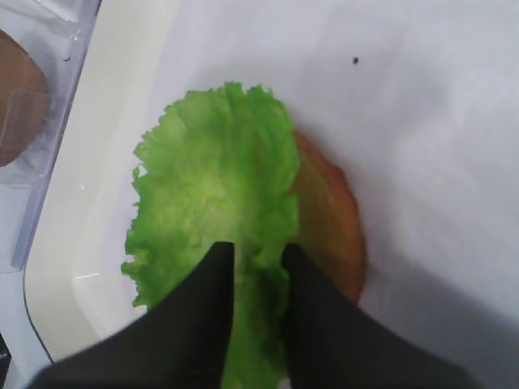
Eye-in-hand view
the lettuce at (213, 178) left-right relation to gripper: left
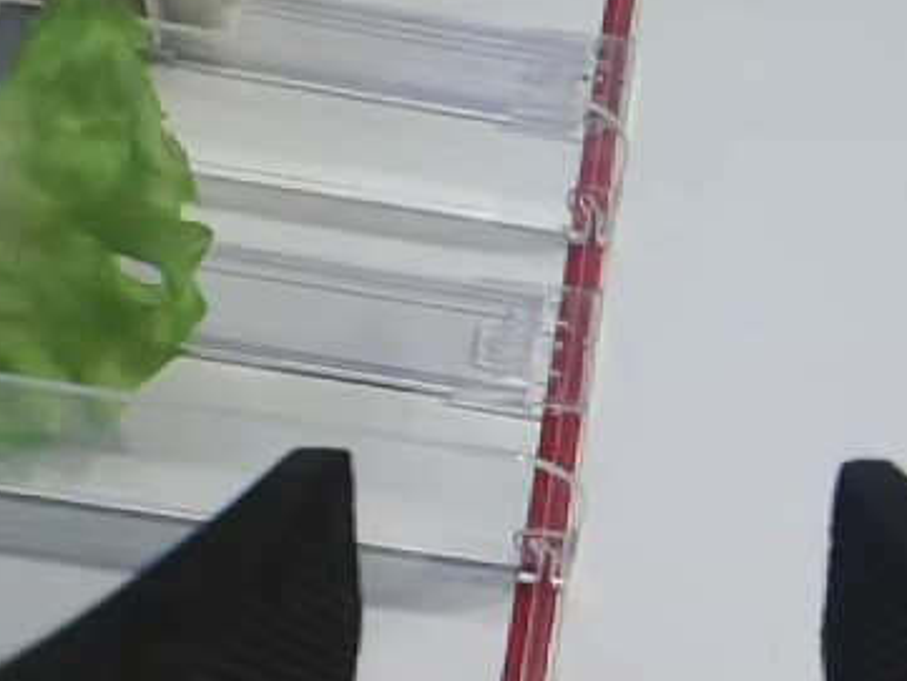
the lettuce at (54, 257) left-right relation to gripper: left
